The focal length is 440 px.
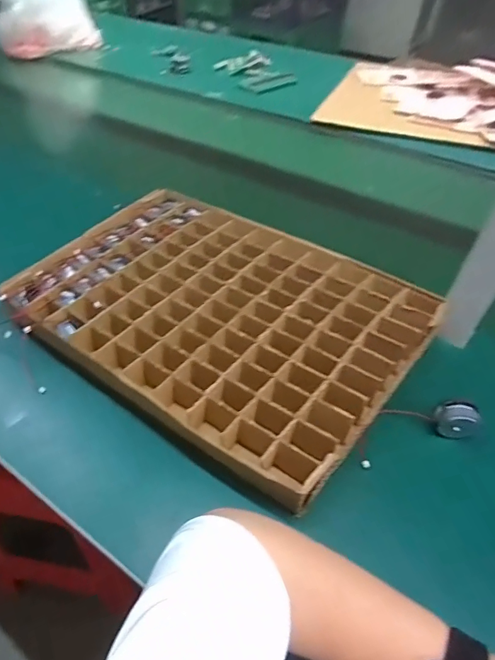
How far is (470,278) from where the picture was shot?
1.593 ft

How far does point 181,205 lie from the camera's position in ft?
2.11

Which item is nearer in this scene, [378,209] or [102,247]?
[102,247]

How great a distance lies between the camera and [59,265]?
0.54m

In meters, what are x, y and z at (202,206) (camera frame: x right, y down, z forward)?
(-0.065, -0.161, 0.634)

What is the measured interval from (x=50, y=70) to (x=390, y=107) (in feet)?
2.75

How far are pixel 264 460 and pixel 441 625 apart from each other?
16.5 centimetres

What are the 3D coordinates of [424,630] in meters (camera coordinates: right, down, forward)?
(0.106, 0.180, 0.255)

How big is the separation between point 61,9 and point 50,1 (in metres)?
0.03

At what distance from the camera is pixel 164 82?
1.13 meters

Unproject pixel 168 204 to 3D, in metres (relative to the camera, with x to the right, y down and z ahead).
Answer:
(-0.113, -0.167, 0.640)

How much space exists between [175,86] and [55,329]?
32.98 inches

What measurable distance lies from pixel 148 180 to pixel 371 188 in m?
0.42

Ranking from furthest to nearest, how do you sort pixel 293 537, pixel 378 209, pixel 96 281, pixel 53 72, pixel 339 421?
pixel 53 72 → pixel 378 209 → pixel 96 281 → pixel 339 421 → pixel 293 537

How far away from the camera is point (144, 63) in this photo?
1183mm

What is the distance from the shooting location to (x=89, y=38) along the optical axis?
4.130 feet

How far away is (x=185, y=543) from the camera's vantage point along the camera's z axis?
273 mm

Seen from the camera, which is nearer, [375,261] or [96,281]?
[96,281]

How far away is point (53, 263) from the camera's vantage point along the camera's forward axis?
1.751 feet

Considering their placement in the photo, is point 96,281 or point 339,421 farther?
point 96,281

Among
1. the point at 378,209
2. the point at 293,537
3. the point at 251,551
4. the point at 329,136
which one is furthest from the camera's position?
the point at 329,136

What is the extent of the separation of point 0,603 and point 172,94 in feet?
3.93

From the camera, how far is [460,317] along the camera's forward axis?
20.15 inches
